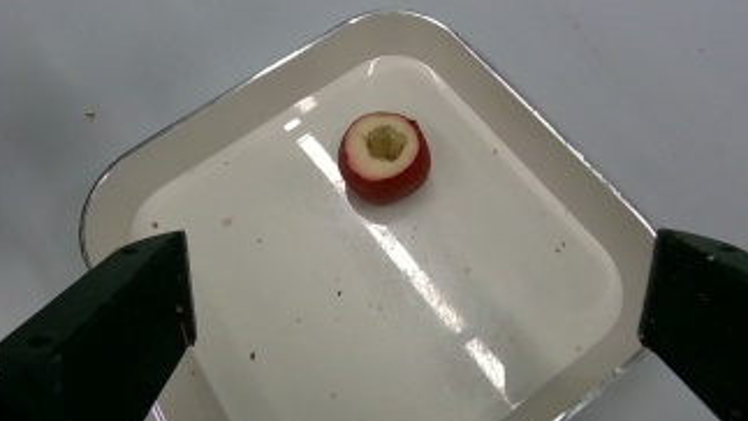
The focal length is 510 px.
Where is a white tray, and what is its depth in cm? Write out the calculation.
Pixel: (415, 325)
Edges: (161, 405), (578, 155)
Apparent span = √((578 - 161)² + (405 - 155)²) = 486 px
Real span ≈ 15.1 cm
Depth = focal length · real span / apparent span = 510 · 15.1 / 486 = 15.8 cm
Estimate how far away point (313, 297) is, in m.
0.168
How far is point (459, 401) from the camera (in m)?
0.151
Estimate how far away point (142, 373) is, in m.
0.073
